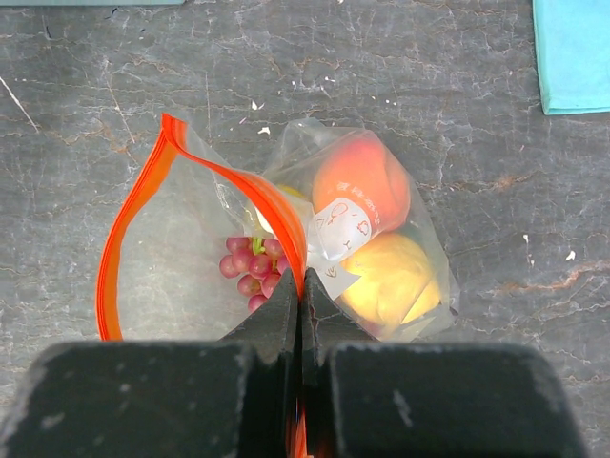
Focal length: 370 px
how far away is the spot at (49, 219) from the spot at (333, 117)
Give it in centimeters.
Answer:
About 28.0 centimeters, straight-line.
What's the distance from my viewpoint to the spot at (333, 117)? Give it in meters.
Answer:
Maybe 0.347 meters.
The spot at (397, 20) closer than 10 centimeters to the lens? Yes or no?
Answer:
no
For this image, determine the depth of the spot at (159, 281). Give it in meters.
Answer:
It's 0.344 meters away.
